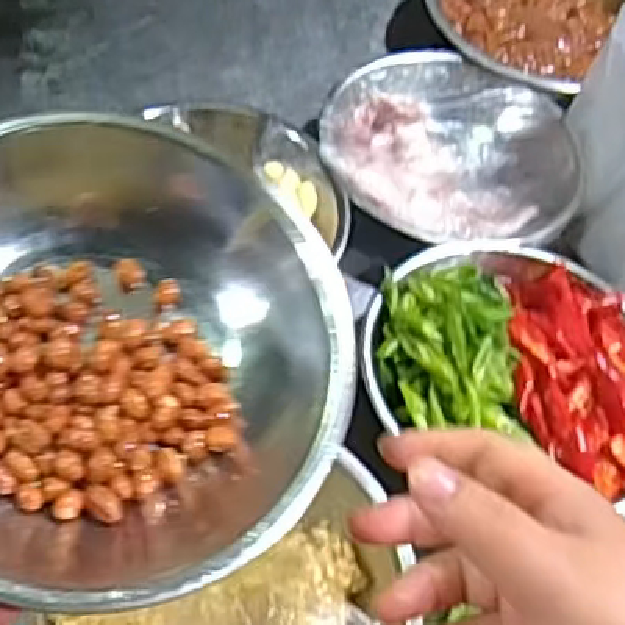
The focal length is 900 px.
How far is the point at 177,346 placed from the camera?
1.235ft

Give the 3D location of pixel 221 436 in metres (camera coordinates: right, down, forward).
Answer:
(-0.037, 0.048, 0.357)

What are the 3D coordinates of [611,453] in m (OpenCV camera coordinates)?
(0.169, 0.079, 0.558)

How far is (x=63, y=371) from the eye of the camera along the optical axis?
35.8 cm

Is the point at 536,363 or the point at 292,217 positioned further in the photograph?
the point at 536,363

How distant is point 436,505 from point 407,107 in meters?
0.463

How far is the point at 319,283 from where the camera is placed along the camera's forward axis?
14.52 inches

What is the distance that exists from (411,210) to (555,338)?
0.130 m

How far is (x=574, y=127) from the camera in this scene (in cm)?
70.5

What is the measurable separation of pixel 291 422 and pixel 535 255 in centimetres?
32.4

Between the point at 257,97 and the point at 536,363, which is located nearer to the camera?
the point at 536,363

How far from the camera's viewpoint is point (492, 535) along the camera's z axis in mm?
296

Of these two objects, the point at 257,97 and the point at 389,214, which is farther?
the point at 257,97

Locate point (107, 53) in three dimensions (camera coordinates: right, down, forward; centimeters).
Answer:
(-18.0, -22.8, 76.4)

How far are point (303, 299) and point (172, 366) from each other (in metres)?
0.061

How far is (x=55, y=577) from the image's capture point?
0.342 m

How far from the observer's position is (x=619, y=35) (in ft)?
2.034

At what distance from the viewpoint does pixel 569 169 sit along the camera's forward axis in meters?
0.697

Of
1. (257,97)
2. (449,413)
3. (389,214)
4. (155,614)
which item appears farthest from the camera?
(257,97)

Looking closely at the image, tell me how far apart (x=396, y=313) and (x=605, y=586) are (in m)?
0.311

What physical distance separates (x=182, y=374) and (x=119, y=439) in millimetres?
40

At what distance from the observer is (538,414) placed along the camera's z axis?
22.10 inches

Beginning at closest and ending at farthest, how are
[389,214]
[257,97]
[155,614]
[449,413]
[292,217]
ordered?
[292,217] → [155,614] → [449,413] → [389,214] → [257,97]
